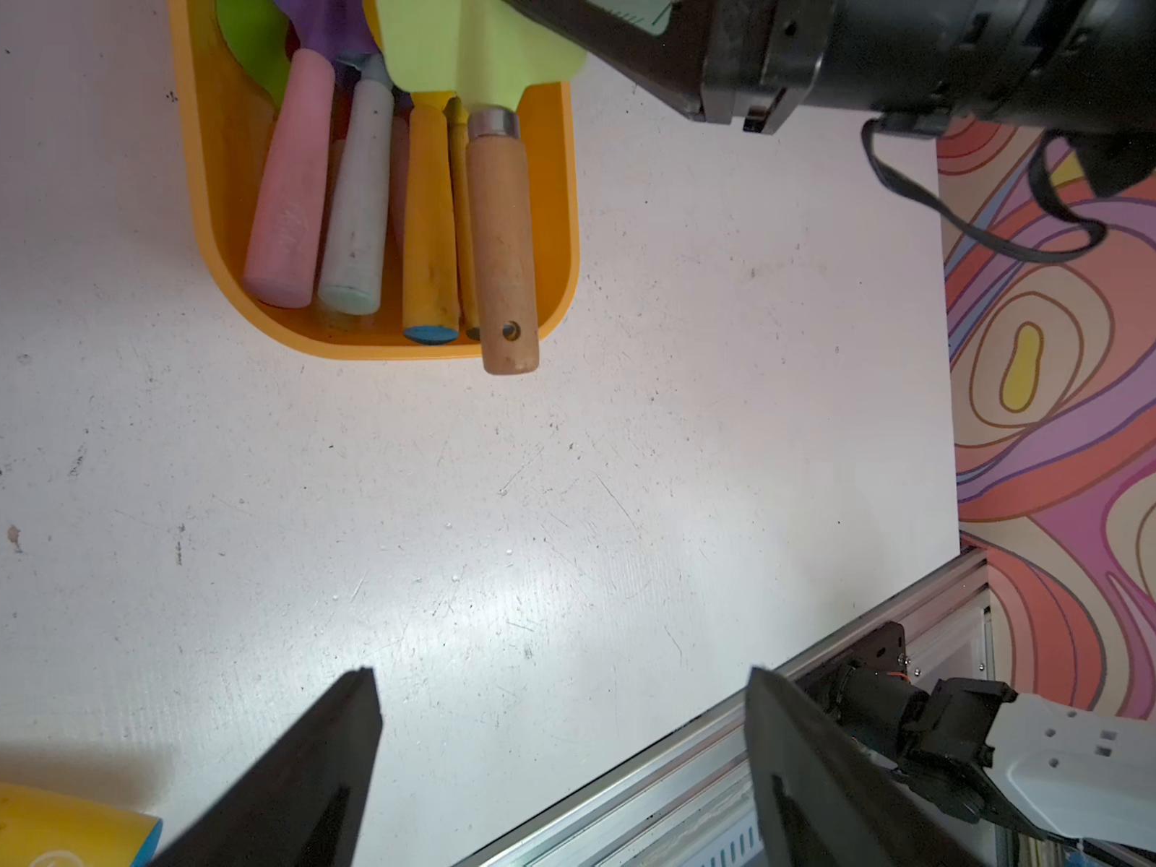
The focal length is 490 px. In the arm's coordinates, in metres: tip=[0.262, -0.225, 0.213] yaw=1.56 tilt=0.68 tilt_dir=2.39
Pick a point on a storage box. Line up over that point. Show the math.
Storage box: at (211, 100)
Where the gripper would land: (385, 527)
Error right in the picture ≈ -0.076 m
Error up in the picture ≈ 0.176 m
Picture right, in the arm's axes = (cos(yaw), sin(yaw)) = (cos(1.56), sin(1.56)) = (0.011, 1.000)
Picture up, in the arm's axes = (-sin(yaw), cos(yaw)) = (-1.000, 0.011)
Move = error right · picture right + error up · picture up = -0.076 · (0.011, 1.000) + 0.176 · (-1.000, 0.011) = (-0.177, -0.074) m
Target = tip + move = (0.262, -0.225) + (-0.177, -0.074) = (0.085, -0.299) m
Distance to move = √((-0.177)² + (-0.074)²) = 0.192 m
Lined up already (within 0.02 m)? 0.192 ≥ 0.02, so no
